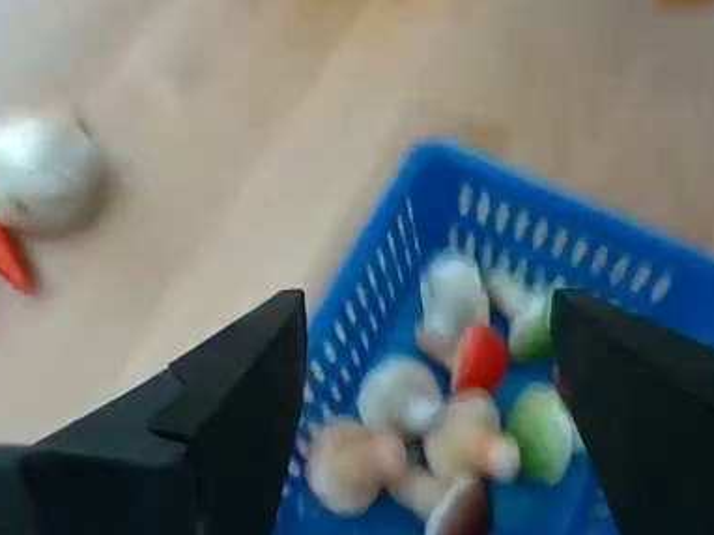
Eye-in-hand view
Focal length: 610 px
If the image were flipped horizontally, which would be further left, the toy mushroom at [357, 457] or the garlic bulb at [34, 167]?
the toy mushroom
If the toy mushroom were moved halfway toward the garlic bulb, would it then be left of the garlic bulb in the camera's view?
no
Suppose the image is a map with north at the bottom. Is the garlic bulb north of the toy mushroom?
no
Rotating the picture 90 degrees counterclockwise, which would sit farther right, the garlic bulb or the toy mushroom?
the toy mushroom
